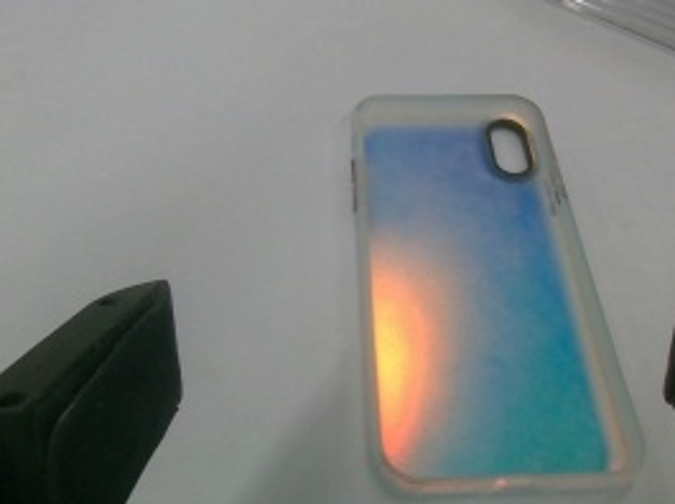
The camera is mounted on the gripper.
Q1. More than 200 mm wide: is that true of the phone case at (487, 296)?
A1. No

